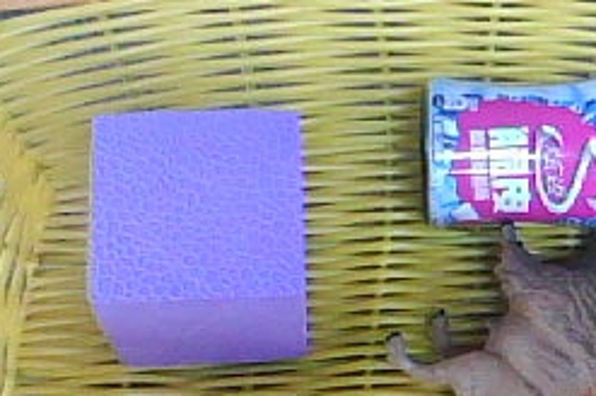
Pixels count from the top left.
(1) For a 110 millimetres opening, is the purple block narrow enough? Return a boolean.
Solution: True
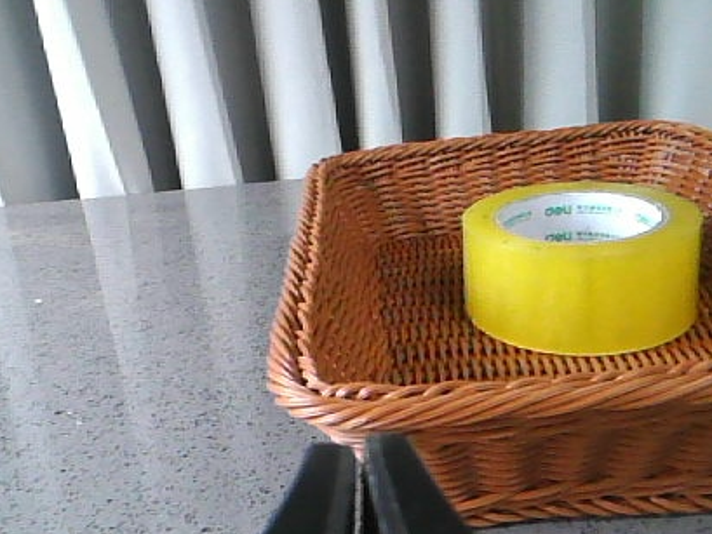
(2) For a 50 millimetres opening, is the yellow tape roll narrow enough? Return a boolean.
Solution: False
